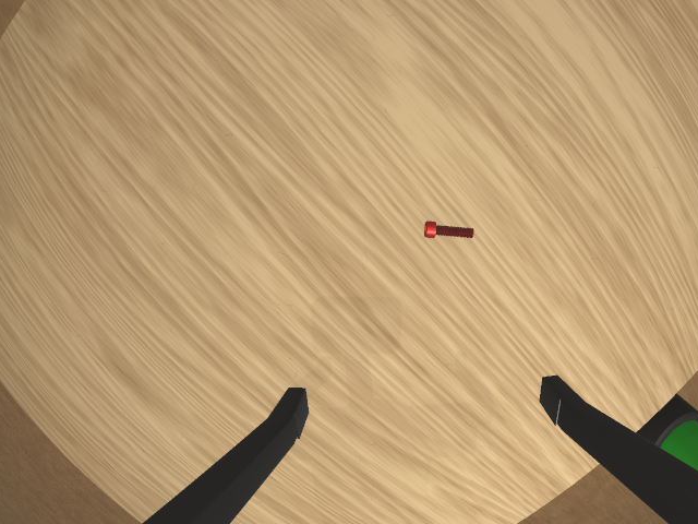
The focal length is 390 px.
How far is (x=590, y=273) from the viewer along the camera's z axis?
291mm

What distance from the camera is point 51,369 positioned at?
35.1 cm

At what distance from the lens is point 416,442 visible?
336 mm

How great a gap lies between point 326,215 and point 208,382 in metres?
0.187

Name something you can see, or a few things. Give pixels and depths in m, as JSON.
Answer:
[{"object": "bolt", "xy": [446, 230], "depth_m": 0.282}]

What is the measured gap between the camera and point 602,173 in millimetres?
272

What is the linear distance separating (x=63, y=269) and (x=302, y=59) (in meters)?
0.298

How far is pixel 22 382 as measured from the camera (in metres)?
0.362

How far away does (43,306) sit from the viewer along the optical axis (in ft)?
1.093

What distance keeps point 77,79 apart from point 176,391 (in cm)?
30.9

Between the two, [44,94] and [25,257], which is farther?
[25,257]

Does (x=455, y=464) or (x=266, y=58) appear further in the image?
(x=455, y=464)

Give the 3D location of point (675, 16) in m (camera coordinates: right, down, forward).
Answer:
(0.304, -0.238, 0.229)

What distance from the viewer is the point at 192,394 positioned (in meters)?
0.339

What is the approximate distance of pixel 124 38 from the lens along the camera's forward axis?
0.271 meters

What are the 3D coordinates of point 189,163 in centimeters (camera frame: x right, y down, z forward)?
(-12.9, -7.8, 29.2)

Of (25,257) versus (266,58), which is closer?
(266,58)

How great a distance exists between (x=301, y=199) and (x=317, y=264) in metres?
0.052
